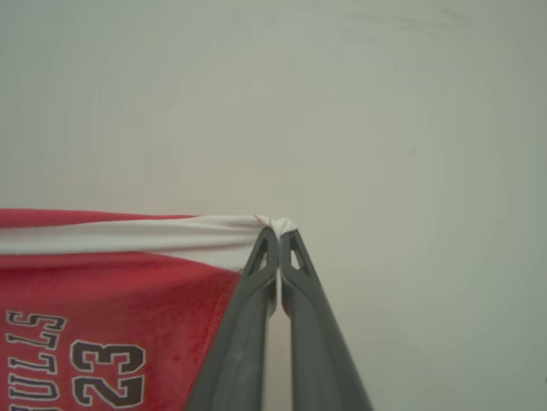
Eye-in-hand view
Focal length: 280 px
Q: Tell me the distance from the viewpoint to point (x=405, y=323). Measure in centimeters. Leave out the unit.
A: 27.3
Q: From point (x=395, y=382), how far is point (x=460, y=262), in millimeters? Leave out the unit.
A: 144
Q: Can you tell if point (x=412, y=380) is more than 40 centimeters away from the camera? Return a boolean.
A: False
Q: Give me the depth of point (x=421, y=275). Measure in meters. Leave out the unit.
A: 0.274
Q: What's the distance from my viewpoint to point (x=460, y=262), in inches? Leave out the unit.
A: 10.6
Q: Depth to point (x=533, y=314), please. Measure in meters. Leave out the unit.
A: 0.258
